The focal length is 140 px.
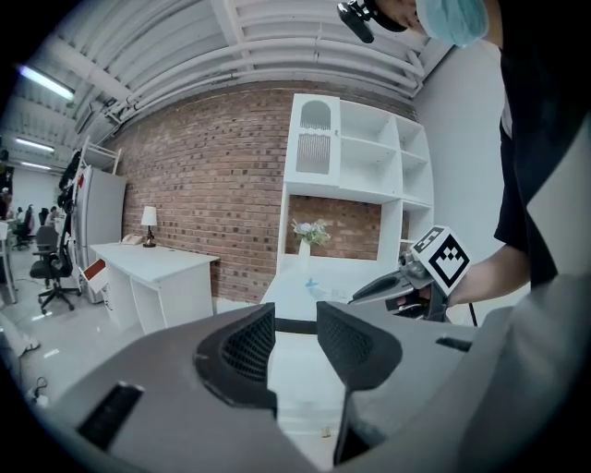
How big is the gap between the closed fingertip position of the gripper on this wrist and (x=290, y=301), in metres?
0.426

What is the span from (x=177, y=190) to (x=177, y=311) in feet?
3.540

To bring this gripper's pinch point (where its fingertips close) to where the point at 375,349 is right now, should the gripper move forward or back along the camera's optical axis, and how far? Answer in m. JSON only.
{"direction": "back", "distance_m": 0.057}

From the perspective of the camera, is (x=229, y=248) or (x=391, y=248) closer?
(x=391, y=248)

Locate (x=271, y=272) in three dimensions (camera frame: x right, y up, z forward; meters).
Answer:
(-0.202, -0.295, 1.080)

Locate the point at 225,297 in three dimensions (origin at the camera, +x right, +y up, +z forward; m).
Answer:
(-0.626, -0.559, 1.103)

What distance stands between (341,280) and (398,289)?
1.896ft

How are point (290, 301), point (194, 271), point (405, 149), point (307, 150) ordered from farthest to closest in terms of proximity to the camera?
point (405, 149)
point (194, 271)
point (307, 150)
point (290, 301)

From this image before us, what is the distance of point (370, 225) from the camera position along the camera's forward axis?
1045 mm

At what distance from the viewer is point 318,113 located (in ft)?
2.295

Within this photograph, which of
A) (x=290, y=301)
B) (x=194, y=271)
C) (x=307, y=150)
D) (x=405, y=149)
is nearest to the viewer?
(x=290, y=301)

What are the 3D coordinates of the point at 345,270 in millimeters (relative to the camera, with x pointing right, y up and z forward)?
(326, -232, 879)

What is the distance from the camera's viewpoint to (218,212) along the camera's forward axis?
1.067 meters

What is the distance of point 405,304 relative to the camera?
0.542ft

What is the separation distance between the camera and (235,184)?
105.5 centimetres

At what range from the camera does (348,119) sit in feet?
2.851

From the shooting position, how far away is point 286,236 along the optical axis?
1.057m

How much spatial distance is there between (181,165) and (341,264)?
1.703 meters

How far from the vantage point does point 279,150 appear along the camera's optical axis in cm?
103.7

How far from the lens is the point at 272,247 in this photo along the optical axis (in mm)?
1070

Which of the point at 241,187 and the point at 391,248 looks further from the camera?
the point at 241,187

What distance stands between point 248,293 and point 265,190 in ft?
2.804

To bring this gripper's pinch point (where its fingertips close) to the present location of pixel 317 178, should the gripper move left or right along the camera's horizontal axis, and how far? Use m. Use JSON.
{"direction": "right", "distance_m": 0.104}

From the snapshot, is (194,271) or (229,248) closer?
(194,271)

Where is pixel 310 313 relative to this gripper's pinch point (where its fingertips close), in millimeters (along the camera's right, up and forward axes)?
(39, -204, 310)

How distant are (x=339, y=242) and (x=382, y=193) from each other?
478 mm

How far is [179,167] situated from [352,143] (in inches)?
60.38
